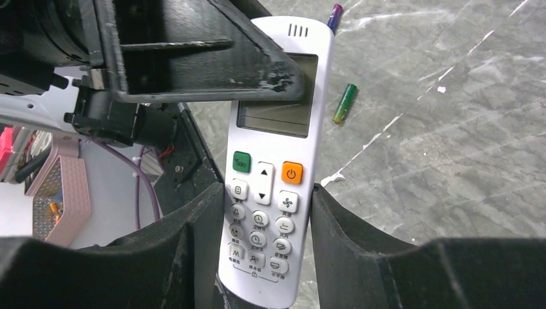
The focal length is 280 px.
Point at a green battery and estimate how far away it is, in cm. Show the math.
Position in the image: (346, 102)
Opposite edges: (336, 123), (353, 85)
Size in pixels = √((353 − 336)² + (123 − 85)²) = 42 px
True size ≈ 4.4 cm
Depth = focal length × true size ÷ size in pixels = 280 × 4.4 ÷ 42 = 29.3 cm
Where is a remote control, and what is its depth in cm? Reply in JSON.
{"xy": [275, 127], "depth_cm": 12.9}
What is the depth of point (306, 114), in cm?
12.4
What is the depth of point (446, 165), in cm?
23.6
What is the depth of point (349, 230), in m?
0.082
